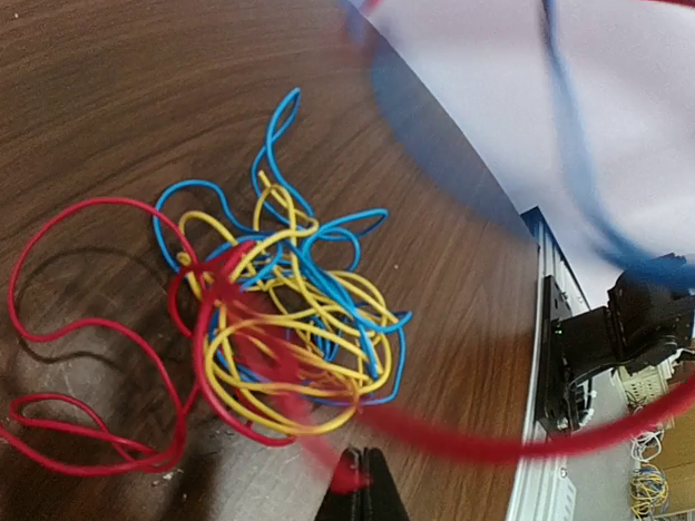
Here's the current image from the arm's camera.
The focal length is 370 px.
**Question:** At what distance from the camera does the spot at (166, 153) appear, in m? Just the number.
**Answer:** 0.144

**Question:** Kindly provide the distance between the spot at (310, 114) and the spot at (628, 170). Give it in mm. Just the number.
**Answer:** 429

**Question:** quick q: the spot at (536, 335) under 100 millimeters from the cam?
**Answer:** No.

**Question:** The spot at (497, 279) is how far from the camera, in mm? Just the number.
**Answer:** 308

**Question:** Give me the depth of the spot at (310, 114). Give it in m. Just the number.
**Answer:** 0.221

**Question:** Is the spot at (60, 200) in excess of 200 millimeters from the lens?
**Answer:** No.

